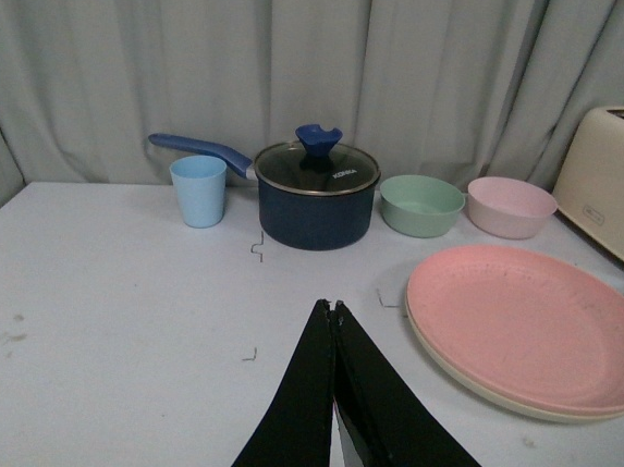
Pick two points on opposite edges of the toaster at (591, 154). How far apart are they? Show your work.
Real size ~ 17.8 cm
Endpoints: (591, 110), (591, 237)
Apparent size = 237 - 110 = 127 px
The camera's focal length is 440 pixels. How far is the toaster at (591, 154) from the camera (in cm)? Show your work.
Distance from the camera = focal length * real size / apparent size = 440 * 17.8 / 127 = 61.7 cm
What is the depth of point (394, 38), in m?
0.562
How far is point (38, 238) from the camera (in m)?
0.585
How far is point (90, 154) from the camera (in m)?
0.678
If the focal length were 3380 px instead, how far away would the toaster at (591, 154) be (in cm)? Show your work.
Distance from the camera = focal length * real size / apparent size = 3380 * 17.8 / 127 = 473.7 cm
